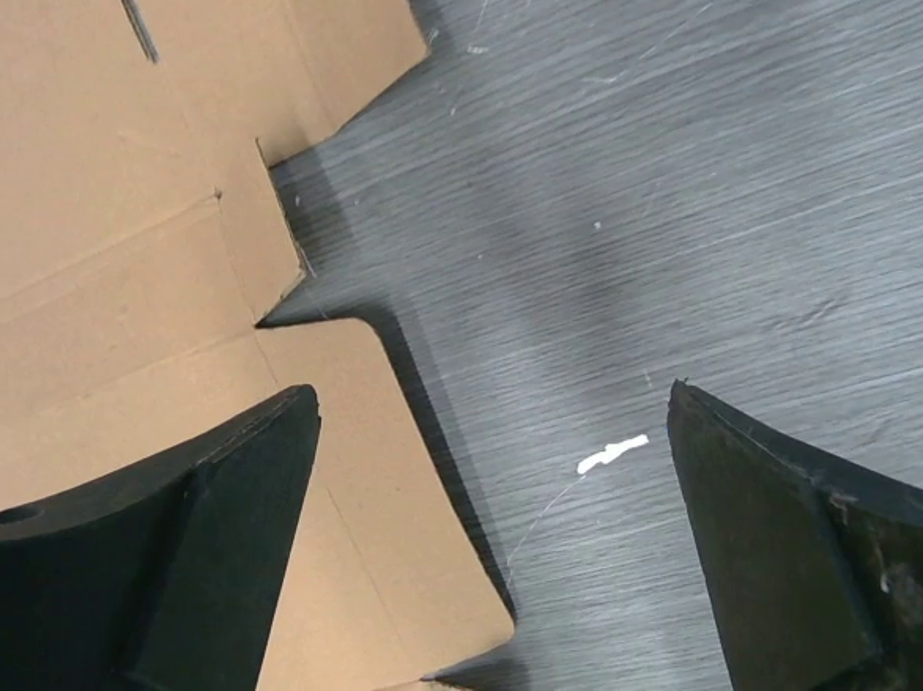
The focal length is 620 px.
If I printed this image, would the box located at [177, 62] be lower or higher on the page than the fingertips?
higher
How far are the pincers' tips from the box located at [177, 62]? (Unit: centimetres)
21.1
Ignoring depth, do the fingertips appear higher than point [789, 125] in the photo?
no
